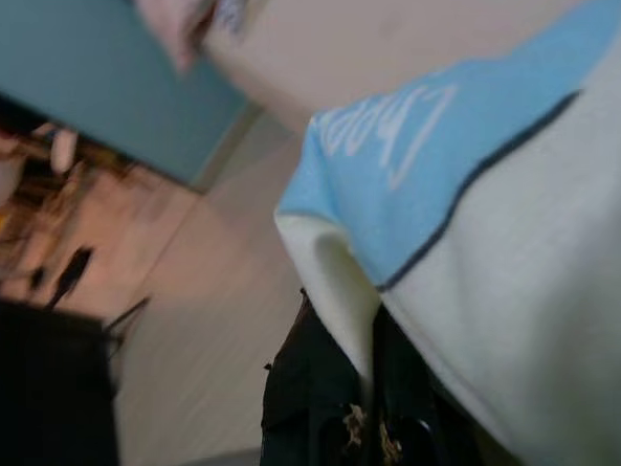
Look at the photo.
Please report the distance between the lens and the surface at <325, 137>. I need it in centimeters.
8.3 cm
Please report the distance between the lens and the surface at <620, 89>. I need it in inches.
2.1 in
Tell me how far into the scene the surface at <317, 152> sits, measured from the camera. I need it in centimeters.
8.4 cm
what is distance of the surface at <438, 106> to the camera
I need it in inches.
2.6 in
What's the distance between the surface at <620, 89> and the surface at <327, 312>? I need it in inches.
2.0 in
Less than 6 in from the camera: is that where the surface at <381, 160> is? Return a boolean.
true
